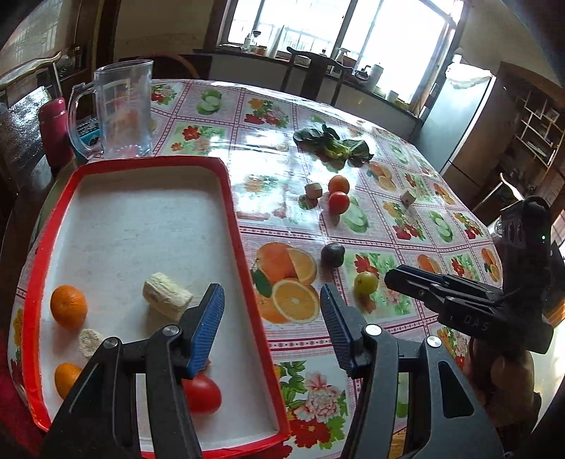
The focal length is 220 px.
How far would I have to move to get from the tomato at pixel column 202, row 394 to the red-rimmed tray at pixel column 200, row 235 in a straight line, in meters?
about 0.153 m
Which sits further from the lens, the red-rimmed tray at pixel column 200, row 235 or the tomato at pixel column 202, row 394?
the red-rimmed tray
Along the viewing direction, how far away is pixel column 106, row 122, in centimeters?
about 19.3 cm
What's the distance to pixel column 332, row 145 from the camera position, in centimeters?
about 39.3 cm
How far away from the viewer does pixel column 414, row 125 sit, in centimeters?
about 144.9 cm
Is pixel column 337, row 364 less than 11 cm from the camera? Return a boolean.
false
